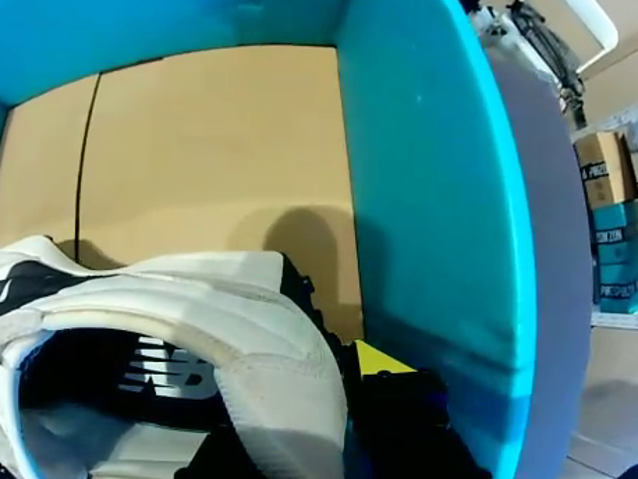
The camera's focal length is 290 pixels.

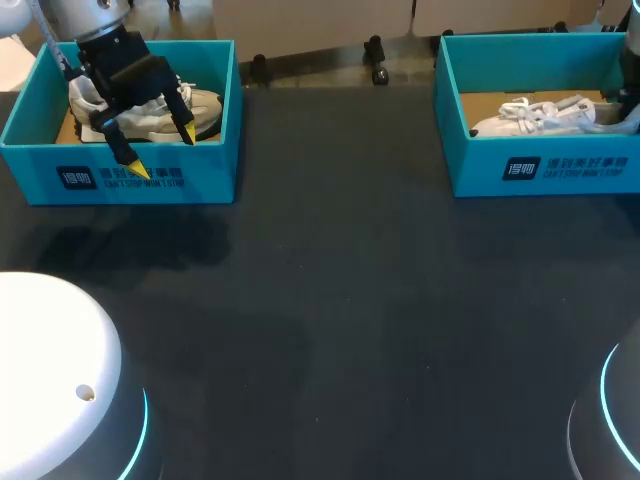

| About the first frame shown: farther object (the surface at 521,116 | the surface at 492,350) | The surface at 521,116 |
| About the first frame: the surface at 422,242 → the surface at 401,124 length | 5.4 centimetres |
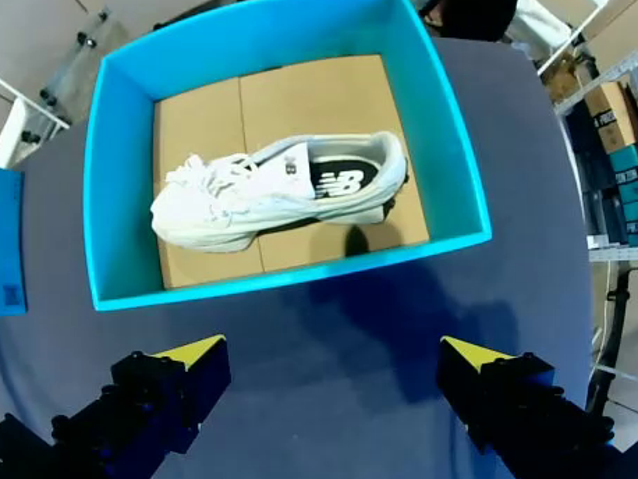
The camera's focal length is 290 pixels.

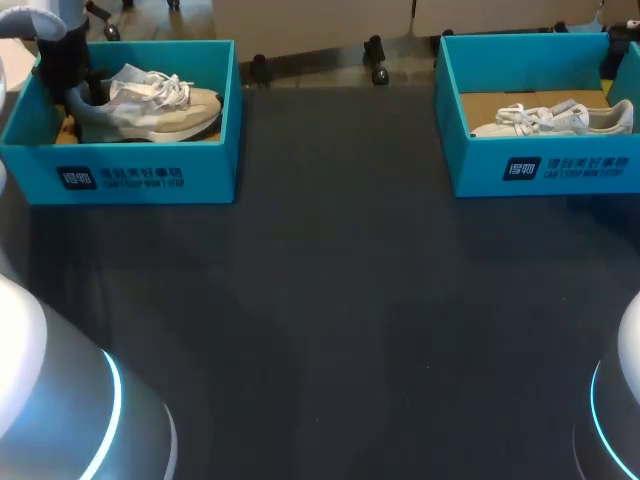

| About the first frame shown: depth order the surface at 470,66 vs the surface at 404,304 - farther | The surface at 404,304 |
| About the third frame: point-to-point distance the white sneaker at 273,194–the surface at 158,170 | 22.8 centimetres |
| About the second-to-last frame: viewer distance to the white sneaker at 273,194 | 25.2 centimetres |
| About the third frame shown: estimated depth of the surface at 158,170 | 36.4 centimetres |
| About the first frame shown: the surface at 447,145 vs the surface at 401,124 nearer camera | The surface at 447,145 |
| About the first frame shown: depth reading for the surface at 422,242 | 11.5 centimetres |
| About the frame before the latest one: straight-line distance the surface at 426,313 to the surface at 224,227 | 26.4 centimetres |
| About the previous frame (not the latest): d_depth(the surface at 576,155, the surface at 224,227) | 70.3 centimetres |
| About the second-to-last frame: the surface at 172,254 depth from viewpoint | 35.8 centimetres |
